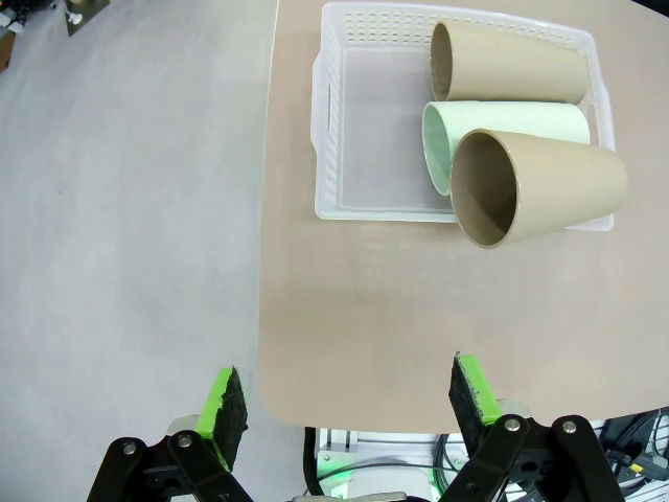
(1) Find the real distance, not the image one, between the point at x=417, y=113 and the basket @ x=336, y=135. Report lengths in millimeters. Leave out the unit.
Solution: 90
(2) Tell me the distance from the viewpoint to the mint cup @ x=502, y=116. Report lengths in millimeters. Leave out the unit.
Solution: 291
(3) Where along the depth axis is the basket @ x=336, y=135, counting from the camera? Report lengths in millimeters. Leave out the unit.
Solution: 383
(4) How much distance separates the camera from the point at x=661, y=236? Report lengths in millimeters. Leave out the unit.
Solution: 353
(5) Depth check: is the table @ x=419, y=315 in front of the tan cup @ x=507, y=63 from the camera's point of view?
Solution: Nope
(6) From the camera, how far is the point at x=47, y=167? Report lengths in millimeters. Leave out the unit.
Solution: 1303
